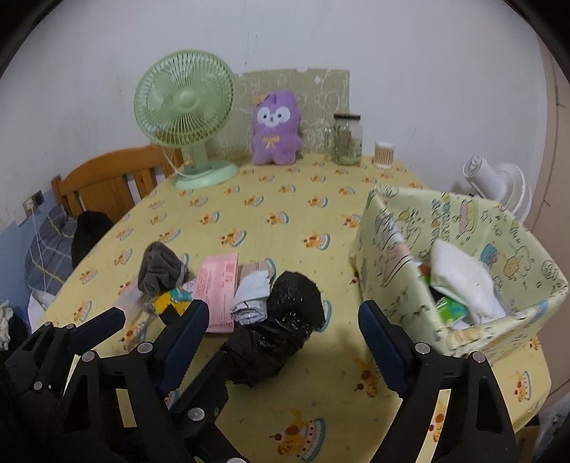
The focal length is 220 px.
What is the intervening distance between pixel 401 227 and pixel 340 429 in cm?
19.0

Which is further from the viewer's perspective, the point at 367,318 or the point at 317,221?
the point at 317,221

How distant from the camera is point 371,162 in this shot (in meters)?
0.577

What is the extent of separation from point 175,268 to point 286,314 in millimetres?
127

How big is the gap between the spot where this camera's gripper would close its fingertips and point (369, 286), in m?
0.079

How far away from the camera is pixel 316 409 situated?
0.419 feet

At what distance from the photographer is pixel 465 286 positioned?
14.5cm

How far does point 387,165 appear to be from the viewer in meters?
0.527

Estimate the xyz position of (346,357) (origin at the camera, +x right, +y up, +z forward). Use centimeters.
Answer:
(5.3, -9.4, 16.2)

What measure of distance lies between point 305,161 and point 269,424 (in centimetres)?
58.4

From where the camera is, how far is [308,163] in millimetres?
563

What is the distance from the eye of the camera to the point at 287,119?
1.673 feet

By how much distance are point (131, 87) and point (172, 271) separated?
0.782 meters

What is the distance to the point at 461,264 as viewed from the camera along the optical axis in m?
0.159

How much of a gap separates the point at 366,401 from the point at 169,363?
14.4cm

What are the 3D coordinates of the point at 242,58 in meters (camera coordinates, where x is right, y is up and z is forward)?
(-0.120, 0.545, 0.467)

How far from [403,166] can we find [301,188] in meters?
0.369

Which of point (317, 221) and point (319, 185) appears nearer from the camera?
point (317, 221)

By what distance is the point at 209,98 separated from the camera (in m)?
0.349

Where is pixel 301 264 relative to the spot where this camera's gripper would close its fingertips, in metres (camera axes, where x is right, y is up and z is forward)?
(0.020, 0.013, 0.128)

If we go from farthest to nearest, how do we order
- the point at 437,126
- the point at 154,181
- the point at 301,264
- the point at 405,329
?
the point at 154,181 > the point at 437,126 > the point at 301,264 > the point at 405,329

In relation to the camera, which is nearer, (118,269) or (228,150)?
(118,269)

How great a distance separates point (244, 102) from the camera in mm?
556

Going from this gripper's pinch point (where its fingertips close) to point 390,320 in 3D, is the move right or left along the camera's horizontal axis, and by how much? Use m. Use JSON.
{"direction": "right", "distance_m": 0.065}

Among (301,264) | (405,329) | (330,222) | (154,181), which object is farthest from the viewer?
(154,181)

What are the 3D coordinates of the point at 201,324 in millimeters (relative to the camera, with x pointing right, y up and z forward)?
(-41, -41, 100)

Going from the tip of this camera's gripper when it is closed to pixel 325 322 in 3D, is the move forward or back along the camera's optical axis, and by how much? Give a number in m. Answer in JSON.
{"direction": "forward", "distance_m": 0.048}
